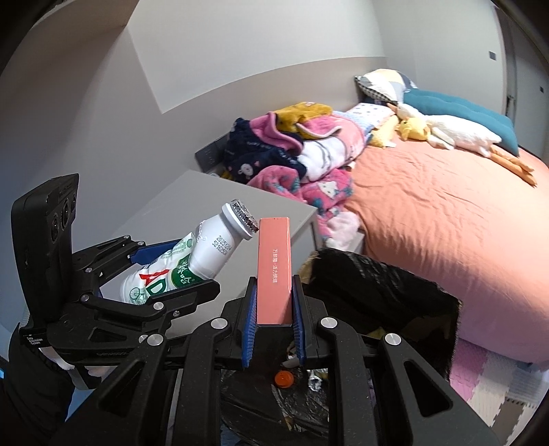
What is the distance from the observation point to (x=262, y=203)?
1.351ft

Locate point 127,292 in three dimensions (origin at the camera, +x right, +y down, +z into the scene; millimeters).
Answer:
(-122, 51, 138)

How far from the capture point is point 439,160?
2.623 ft

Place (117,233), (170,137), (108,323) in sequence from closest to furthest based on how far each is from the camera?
(108,323)
(117,233)
(170,137)

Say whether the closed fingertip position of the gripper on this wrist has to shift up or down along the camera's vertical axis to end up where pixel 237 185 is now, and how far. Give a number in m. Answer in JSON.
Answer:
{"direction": "up", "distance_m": 0.145}

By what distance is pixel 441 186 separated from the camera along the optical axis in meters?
0.684

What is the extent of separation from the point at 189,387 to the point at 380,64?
259.0 cm

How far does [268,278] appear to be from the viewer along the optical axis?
0.369 ft

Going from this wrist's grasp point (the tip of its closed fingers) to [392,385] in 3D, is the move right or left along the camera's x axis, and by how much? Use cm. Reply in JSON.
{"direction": "right", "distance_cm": 3.5}

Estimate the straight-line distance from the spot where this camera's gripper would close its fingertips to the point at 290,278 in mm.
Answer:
21

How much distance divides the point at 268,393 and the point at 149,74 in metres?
0.893

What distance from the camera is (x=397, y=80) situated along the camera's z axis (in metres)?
1.165

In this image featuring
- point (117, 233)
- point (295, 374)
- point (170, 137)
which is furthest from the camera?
point (170, 137)

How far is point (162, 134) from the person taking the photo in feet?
1.749

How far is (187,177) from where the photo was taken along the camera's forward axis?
614mm

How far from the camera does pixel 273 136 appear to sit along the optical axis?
1.877 ft

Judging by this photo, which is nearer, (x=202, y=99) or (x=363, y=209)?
(x=202, y=99)

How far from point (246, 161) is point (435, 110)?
4.759 ft

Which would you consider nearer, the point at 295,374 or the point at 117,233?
the point at 295,374

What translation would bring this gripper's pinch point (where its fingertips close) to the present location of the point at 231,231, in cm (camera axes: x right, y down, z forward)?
(-3.2, -3.6, 2.0)

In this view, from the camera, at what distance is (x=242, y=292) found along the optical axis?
0.285 meters

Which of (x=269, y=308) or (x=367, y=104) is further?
(x=367, y=104)

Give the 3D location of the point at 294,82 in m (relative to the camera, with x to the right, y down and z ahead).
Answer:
(0.095, -0.721, 0.837)

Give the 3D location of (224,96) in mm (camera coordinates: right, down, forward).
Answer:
(-183, -483, 629)

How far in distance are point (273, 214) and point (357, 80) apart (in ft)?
5.080

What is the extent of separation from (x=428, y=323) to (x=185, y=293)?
440 millimetres

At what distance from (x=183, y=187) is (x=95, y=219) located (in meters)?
0.302
